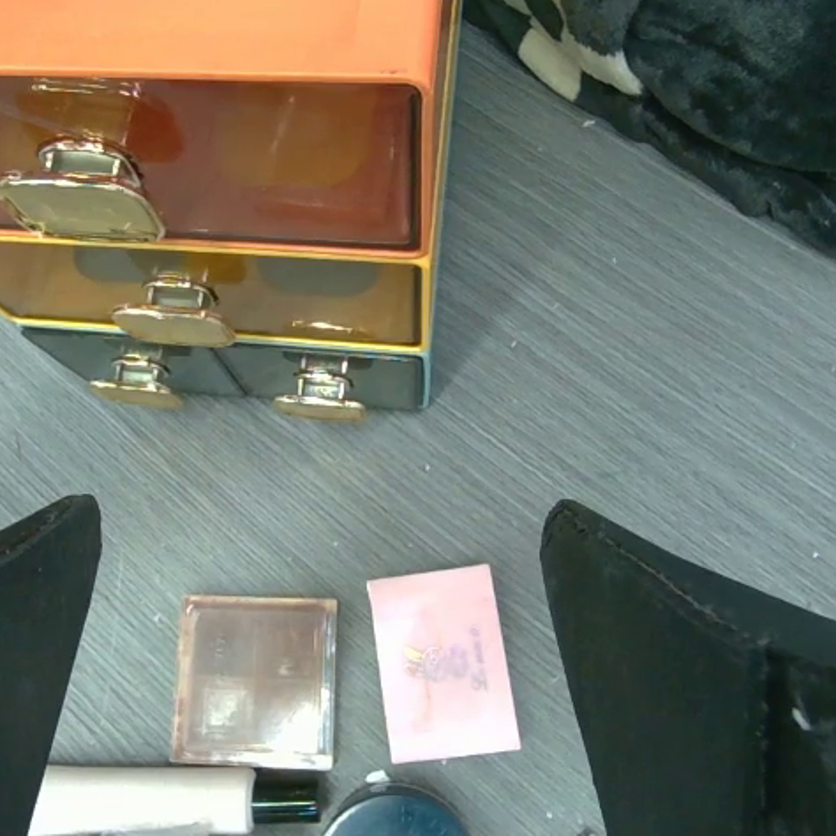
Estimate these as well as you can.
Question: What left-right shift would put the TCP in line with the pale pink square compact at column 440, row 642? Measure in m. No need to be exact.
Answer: 0.05 right

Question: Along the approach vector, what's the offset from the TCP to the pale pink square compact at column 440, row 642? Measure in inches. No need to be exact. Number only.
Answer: 2

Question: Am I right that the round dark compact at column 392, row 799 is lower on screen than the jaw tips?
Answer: yes

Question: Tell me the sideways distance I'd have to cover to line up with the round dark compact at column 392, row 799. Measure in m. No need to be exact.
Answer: 0.03 right

